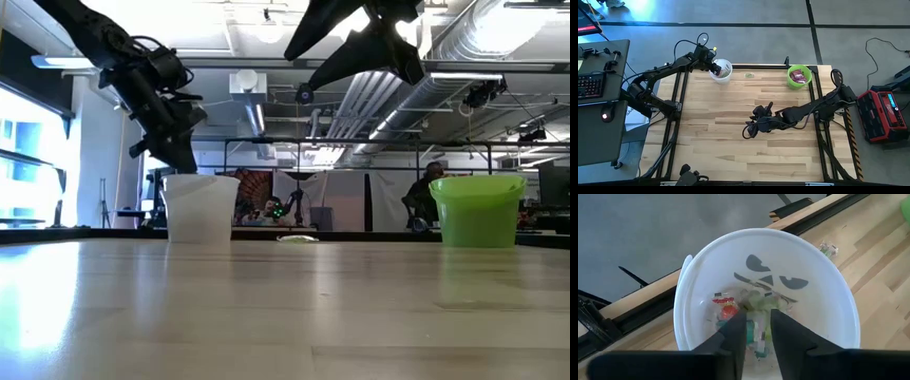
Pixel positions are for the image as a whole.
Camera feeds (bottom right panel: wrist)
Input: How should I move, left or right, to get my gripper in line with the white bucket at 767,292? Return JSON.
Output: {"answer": "right"}
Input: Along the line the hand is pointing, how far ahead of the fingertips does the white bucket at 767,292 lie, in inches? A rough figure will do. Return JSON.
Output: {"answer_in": 4}
